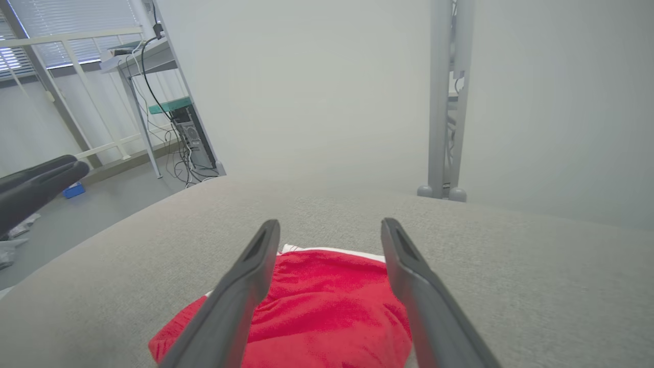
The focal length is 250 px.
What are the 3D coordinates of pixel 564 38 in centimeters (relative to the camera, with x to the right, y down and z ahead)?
(39.1, -27.2, 39.4)

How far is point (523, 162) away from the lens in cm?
51.3

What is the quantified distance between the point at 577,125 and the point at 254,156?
0.960 meters

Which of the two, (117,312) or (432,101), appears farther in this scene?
(432,101)

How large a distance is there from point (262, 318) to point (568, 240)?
31.3cm

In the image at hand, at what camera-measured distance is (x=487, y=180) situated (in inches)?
22.59

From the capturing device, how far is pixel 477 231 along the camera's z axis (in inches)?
11.35

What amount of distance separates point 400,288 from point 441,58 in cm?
57.7

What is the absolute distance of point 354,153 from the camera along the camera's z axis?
29.05 inches

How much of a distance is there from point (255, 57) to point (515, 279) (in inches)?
33.95

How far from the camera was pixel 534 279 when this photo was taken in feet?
0.710

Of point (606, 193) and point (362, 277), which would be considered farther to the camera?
point (606, 193)

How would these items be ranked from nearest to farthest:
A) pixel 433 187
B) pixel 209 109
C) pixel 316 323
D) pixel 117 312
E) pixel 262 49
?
pixel 316 323 < pixel 117 312 < pixel 433 187 < pixel 262 49 < pixel 209 109

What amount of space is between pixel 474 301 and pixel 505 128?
0.451 meters

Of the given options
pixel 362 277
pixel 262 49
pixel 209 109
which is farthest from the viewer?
pixel 209 109

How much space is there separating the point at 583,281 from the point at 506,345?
0.107m

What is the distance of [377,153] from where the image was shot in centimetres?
69.5

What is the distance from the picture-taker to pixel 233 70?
2.841 ft

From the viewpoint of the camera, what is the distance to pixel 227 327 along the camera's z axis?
0.061 meters

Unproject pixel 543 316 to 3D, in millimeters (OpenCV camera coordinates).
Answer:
(165, 86, 187)

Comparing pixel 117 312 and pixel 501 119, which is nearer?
pixel 117 312

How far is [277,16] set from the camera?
67.1 cm

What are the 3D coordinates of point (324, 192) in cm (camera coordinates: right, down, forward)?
(-0.5, -2.0, 44.8)
